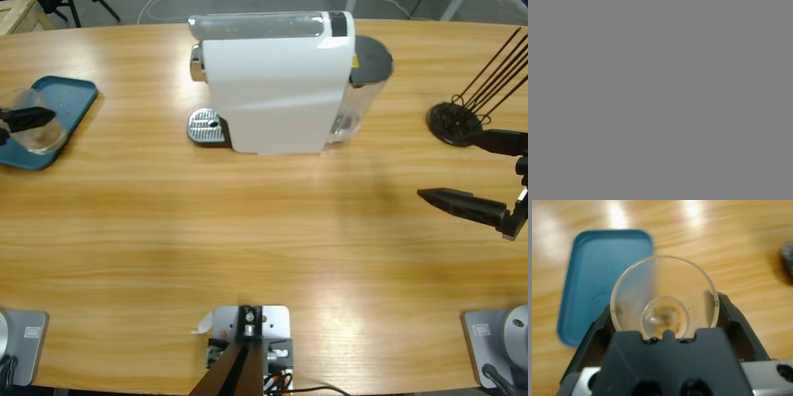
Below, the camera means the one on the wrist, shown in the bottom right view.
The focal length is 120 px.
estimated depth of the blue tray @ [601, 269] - 0.243 m
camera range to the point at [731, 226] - 0.256 m
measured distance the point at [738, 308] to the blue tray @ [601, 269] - 0.273 m
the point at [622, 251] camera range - 0.249 m
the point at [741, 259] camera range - 0.239 m
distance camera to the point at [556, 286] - 0.240 m
